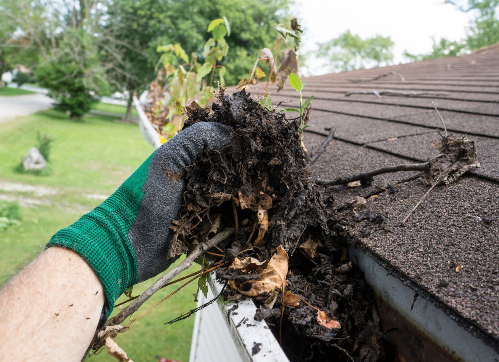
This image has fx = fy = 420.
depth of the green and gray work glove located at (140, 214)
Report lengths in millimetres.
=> 357mm
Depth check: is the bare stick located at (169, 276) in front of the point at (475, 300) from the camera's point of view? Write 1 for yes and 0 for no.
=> 0
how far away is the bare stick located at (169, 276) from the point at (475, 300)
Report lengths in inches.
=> 8.7in
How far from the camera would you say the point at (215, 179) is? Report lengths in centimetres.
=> 36.2cm
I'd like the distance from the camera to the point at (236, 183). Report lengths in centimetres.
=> 37.2cm
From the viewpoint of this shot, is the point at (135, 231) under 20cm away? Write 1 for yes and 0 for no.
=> 0
